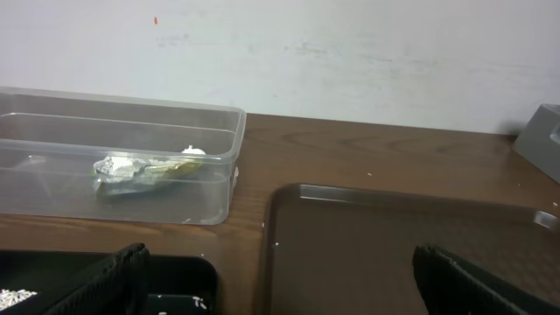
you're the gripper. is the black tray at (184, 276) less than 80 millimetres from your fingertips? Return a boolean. False
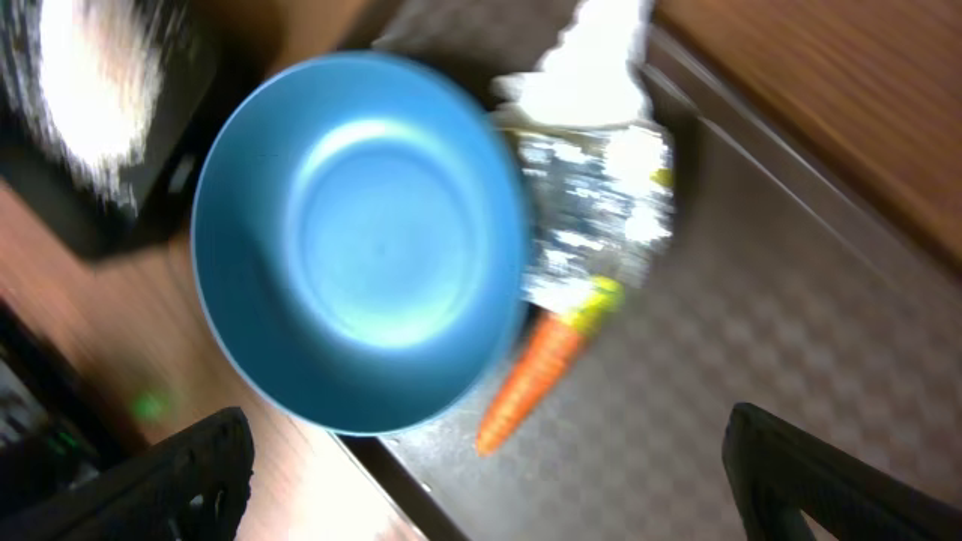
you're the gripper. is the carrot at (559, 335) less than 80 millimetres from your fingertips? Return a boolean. False
